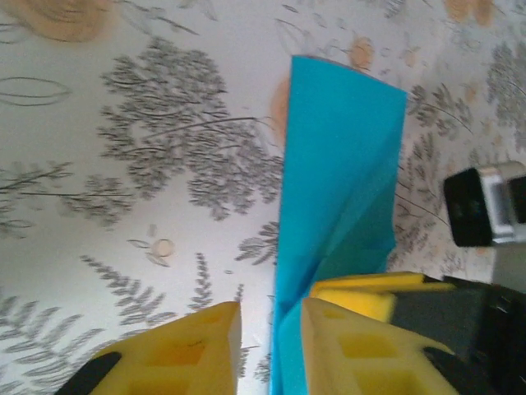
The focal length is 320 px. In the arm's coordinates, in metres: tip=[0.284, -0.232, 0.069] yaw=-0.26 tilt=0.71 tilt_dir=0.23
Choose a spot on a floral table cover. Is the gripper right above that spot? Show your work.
Floral table cover: pixel (143, 129)
Spot straight below the gripper: (195, 266)
Gap right in the image ≈ -0.017 m
Gap up in the image ≈ 0.057 m
Image right, in the arm's axes = (cos(yaw), sin(yaw)) = (cos(-0.26), sin(-0.26)) = (0.966, -0.257)
Image up, in the arm's axes = (-sin(yaw), cos(yaw)) = (0.257, 0.966)
Move = gap right × image right + gap up × image up = -0.017 × (0.966, -0.257) + 0.057 × (0.257, 0.966) = (-0.002, 0.059) m
Goal = tip + move = (0.284, -0.232) + (-0.002, 0.059) = (0.282, -0.173) m
Distance to move = √((-0.002)² + 0.059²) = 0.059 m
Lined up (within 0.02 m)? 0.059 ≥ 0.02, so no
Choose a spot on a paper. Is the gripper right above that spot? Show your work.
Paper: pixel (346, 115)
Spot straight below the gripper: (195, 266)
Gap right in the image ≈ 0.090 m
Gap up in the image ≈ 0.066 m
Image right, in the arm's axes = (cos(yaw), sin(yaw)) = (cos(-0.26), sin(-0.26)) = (0.966, -0.257)
Image up, in the arm's axes = (-sin(yaw), cos(yaw)) = (0.257, 0.966)
Move = gap right × image right + gap up × image up = 0.090 × (0.966, -0.257) + 0.066 × (0.257, 0.966) = (0.104, 0.041) m
Goal = tip + move = (0.284, -0.232) + (0.104, 0.041) = (0.388, -0.191) m
Distance to move = √(0.104² + 0.041²) = 0.112 m
Lined up (within 0.02 m)? 0.112 ≥ 0.02, so no
